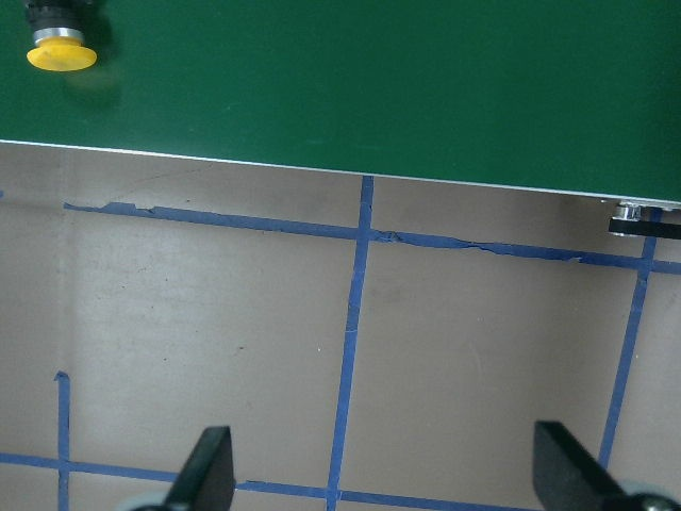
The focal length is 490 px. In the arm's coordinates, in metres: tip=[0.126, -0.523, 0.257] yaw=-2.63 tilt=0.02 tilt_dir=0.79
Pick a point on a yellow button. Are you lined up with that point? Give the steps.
Yellow button: at (59, 48)
Spot straight below the gripper: (364, 294)
Error right in the image ≈ -0.188 m
Error up in the image ≈ 0.174 m
Image right, in the arm's axes = (cos(yaw), sin(yaw)) = (cos(-2.63), sin(-2.63)) = (-0.872, -0.490)
Image up, in the arm's axes = (-sin(yaw), cos(yaw)) = (0.490, -0.872)
Move = error right × image right + error up × image up = -0.188 × (-0.872, -0.490) + 0.174 × (0.490, -0.872) = (0.249, -0.060) m
Target = tip + move = (0.126, -0.523) + (0.249, -0.060) = (0.375, -0.583) m
Length of the move = √(0.249² + (-0.060)²) = 0.256 m
Lined up (within 0.02 m)? 0.256 ≥ 0.02, so no
